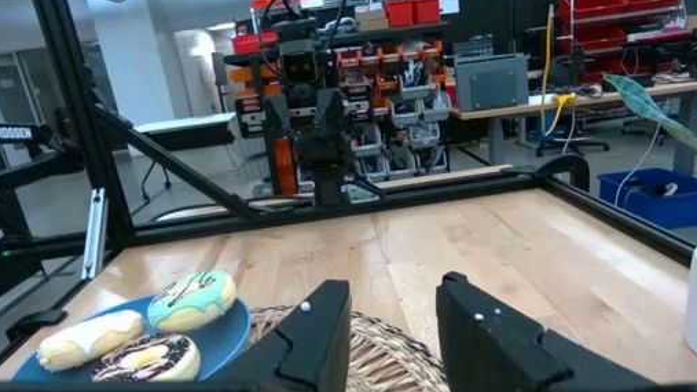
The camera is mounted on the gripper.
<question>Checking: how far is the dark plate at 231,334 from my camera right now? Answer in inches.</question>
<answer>15.5 inches, roughly.</answer>
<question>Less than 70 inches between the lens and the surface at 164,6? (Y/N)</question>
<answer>N</answer>
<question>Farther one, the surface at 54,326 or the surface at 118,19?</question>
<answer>I think the surface at 118,19.</answer>
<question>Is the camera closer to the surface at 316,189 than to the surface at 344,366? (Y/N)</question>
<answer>N</answer>
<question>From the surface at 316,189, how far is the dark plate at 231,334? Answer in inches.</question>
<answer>15.3 inches or so.</answer>
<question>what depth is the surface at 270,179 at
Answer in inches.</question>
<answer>108.9 inches, roughly.</answer>
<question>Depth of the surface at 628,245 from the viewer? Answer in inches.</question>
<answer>Roughly 20.5 inches.</answer>
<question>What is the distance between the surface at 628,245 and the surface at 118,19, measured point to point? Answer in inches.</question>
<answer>The distance is about 195.1 inches.</answer>
